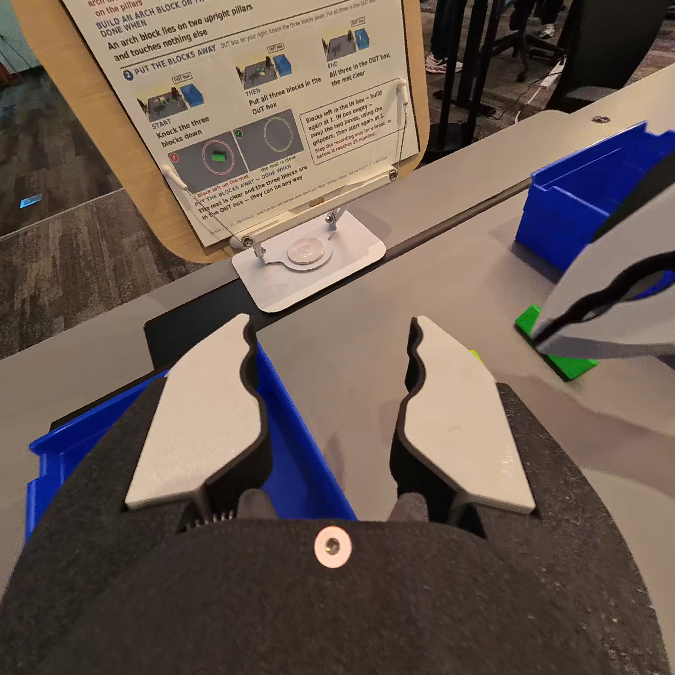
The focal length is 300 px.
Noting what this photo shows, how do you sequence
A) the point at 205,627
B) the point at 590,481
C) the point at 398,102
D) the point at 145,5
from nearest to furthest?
the point at 205,627, the point at 145,5, the point at 590,481, the point at 398,102

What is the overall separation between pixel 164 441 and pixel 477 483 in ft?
0.230

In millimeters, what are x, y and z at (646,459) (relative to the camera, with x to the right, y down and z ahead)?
(296, 116, 292)

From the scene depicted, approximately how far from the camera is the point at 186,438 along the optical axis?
71 millimetres

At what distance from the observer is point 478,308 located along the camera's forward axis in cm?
40.8

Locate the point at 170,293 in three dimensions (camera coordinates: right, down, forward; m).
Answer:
(-0.272, -0.072, 0.492)

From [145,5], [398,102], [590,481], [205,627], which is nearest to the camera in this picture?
[205,627]

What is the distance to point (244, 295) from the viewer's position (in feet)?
1.542

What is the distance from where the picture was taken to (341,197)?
0.341 metres

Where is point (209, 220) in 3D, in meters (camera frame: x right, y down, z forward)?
(-0.131, -0.119, 0.308)

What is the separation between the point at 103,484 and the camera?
0.062 m

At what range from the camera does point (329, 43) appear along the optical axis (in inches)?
11.30

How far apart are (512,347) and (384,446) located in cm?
20.1

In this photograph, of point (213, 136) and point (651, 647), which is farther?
point (213, 136)

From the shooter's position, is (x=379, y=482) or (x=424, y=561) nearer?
(x=424, y=561)

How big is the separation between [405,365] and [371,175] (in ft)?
0.755

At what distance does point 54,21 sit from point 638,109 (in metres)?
1.040

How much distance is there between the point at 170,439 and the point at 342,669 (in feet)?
0.178

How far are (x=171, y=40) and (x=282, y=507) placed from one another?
16.58 inches

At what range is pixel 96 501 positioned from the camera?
2.30 inches

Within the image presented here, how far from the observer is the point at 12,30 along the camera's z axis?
4.032 m

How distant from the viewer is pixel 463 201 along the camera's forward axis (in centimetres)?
53.6
